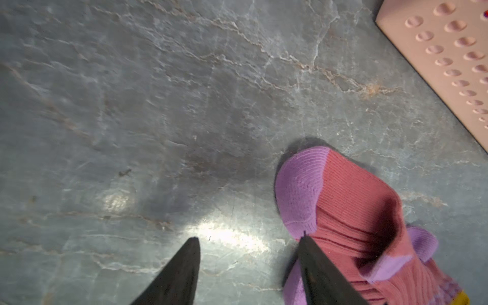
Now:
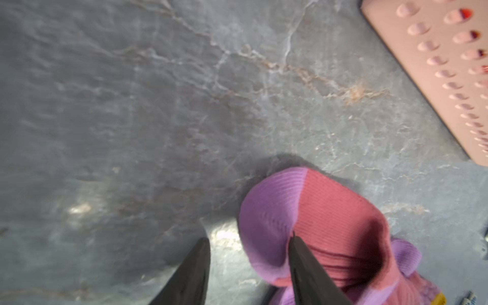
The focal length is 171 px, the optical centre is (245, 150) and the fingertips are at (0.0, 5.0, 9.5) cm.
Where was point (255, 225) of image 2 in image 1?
[286, 191]
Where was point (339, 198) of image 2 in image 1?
[356, 178]
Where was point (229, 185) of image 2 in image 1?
[268, 157]
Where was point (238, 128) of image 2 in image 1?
[277, 113]
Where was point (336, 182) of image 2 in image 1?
[354, 163]
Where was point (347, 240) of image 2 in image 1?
[364, 216]
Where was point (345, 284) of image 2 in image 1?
[362, 256]
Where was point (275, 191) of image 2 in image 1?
[304, 163]
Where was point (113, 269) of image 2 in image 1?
[187, 210]
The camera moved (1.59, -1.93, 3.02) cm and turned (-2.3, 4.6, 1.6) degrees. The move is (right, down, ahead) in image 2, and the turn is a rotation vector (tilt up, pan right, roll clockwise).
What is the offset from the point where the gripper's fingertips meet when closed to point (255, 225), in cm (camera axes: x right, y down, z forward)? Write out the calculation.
Match in image 1: (286, 191)
Lens distortion: small
With the camera's turn undone = (286, 191) rotated by (2.3, -4.6, -1.6) degrees = (272, 182)
Parallax in y = 182 − 225 = -43 px
Pixels from centre = 182 − 150 = 32 px
Depth = (focal length × move down − pixels from centre × move ahead) / parallax = (171 × (-1.93) − 32 × 3.02) / (-43) = (-330.03 − 96.64) / (-43) = -426.67 / (-43) = 9.9 cm
Right of the camera ≈ 0.5 cm
Down from the camera ≈ 4.1 cm
Offset = (right, down, depth) − fingertips = (0.5, 4.1, 9.9) − (0.0, 5.0, 9.5) = (0.5, -0.9, 0.4) cm
If I closed now, would that point be between the fingertips? maybe
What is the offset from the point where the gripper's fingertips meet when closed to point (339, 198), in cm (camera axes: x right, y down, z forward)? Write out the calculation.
Match in image 1: (356, 178)
Lens distortion: small
With the camera's turn undone = (356, 178) rotated by (2.3, -4.6, -1.6) degrees = (337, 167)
Parallax in y = 167 − 198 = -31 px
Pixels from centre = 167 − 150 = 17 px
Depth = (focal length × move down − pixels from centre × move ahead) / parallax = (171 × (-1.93) − 17 × 3.02) / (-31) = (-330.03 − 51.34) / (-31) = -381.37 / (-31) = 12.3 cm
Right of the camera ≈ 6.7 cm
Down from the camera ≈ 3.2 cm
Offset = (right, down, depth) − fingertips = (6.7, 3.2, 12.3) − (0.0, 5.0, 9.5) = (6.7, -1.8, 2.8) cm
If I closed now, would that point be between the fingertips? no
